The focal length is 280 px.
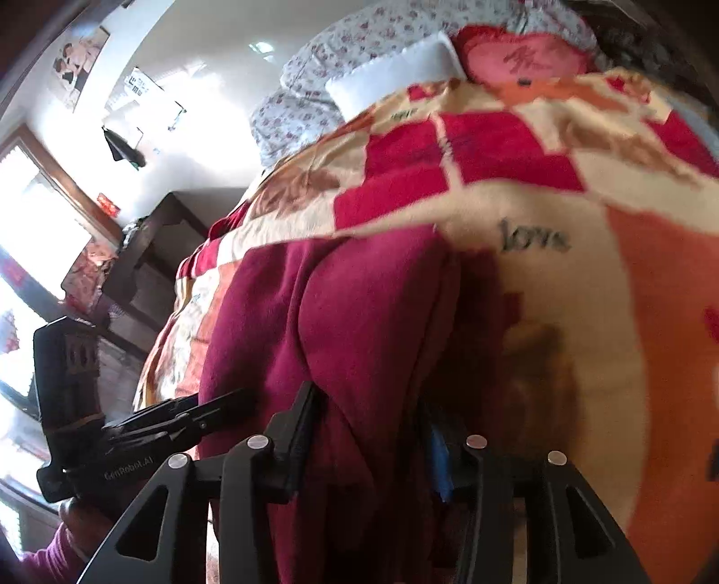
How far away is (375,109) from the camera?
439 mm

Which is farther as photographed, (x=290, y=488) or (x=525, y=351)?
(x=525, y=351)

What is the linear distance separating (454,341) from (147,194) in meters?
2.205

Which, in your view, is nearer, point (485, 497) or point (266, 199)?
point (485, 497)

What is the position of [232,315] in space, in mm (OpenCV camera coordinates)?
(-91, -2, 183)

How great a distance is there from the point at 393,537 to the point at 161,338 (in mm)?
581

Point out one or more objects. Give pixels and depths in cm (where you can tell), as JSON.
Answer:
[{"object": "blanket", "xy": [583, 314], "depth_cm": 13.8}, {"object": "dark nightstand", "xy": [149, 252]}]

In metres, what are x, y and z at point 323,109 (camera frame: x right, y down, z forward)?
(-0.122, -0.691, 0.720)

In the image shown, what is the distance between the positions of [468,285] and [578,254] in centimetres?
9.3

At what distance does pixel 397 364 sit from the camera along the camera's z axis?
11.9 centimetres

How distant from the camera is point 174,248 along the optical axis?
5.982 feet

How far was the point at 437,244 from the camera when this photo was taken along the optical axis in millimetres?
144

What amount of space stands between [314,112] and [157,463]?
999mm

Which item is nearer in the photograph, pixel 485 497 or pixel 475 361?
pixel 485 497

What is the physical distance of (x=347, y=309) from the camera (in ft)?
0.453

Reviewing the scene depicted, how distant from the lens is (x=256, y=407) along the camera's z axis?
16.3cm

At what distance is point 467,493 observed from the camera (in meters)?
0.064

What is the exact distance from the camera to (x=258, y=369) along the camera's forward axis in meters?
0.172
